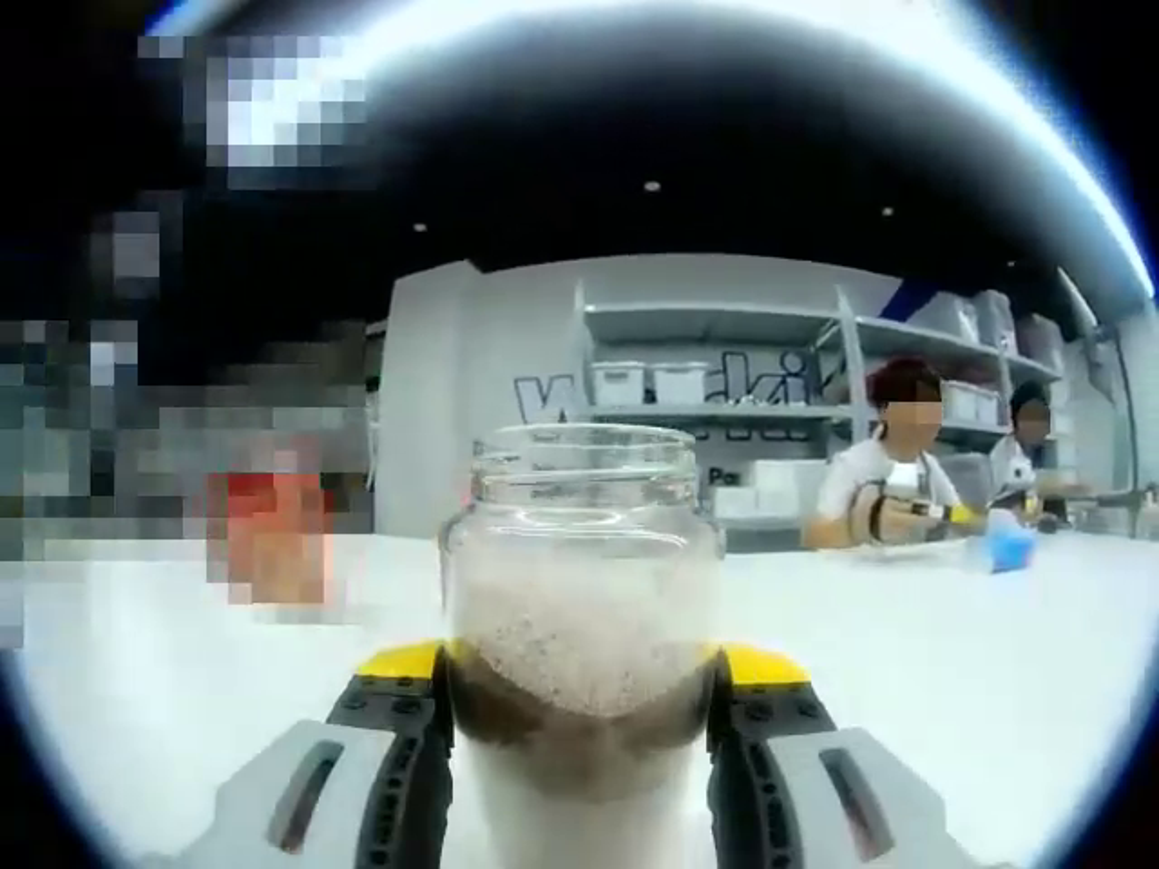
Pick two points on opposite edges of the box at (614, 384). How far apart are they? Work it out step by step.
Real size ~ 25.1 cm
Opposite edges: (594, 384), (643, 384)
Size in the image = 643 - 594 = 49 px
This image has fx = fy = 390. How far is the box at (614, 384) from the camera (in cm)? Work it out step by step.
Depth = focal length * real size / size in the image = 390 * 25.1 / 49 = 199.8 cm
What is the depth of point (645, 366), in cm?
193.1
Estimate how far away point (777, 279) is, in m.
2.261
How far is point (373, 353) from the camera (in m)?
3.330
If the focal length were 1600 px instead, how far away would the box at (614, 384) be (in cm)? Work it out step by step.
Depth = focal length * real size / size in the image = 1600 * 25.1 / 49 = 819.6 cm
